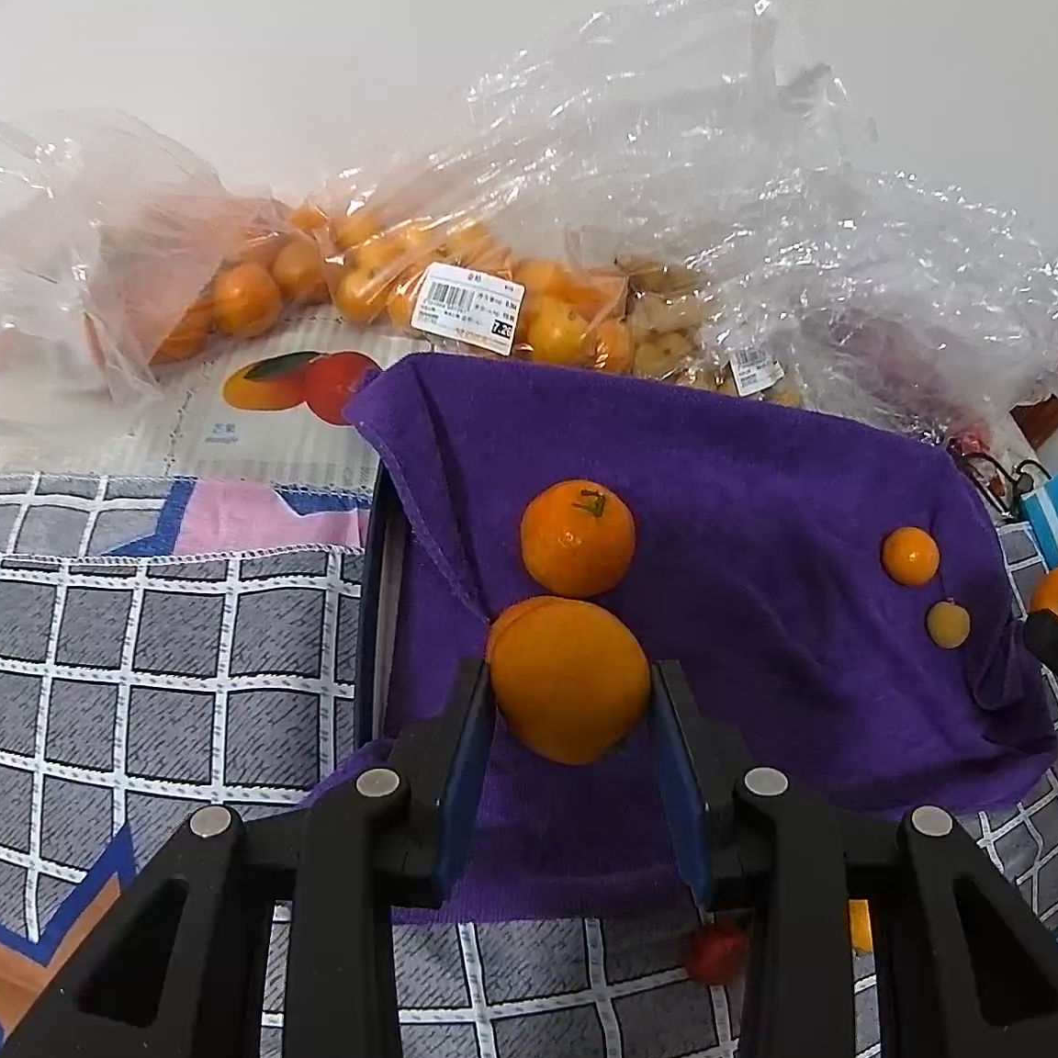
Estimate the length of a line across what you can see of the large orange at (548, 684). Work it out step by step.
Real size ~ 3.1 cm
Edges: (500, 708), (637, 643)
Size in pixels = sqrt((637 - 500)**2 + (708 - 643)**2) = 152 px
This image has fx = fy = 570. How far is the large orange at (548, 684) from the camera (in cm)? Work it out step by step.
Distance from the camera = focal length * real size / size in pixels = 570 * 3.1 / 152 = 11.6 cm
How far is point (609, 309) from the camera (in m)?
0.287
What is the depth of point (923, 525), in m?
0.294
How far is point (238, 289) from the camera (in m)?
0.236
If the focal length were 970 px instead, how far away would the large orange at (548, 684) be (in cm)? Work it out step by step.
Distance from the camera = focal length * real size / size in pixels = 970 * 3.1 / 152 = 19.8 cm
